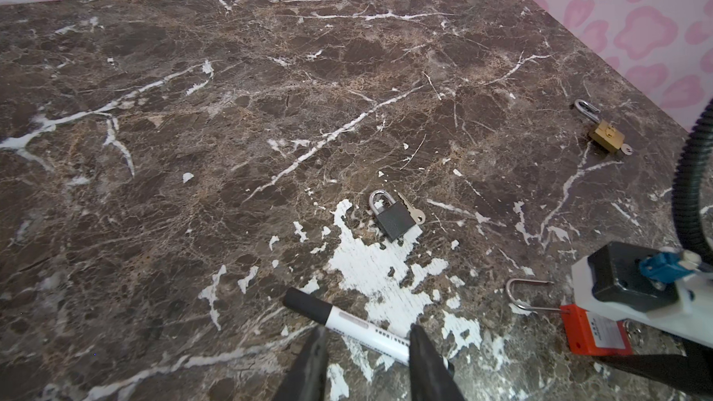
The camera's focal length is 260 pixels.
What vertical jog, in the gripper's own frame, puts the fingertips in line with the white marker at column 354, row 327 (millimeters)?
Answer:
It's 93 mm down in the gripper's frame.
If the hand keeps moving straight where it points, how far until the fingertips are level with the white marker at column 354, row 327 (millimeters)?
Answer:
Looks like 77 mm.
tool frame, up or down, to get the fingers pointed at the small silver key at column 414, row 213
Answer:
Move down.
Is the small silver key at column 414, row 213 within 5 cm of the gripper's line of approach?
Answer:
no
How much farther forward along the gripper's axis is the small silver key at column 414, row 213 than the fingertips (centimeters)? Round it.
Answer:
18 cm in the pointing direction.
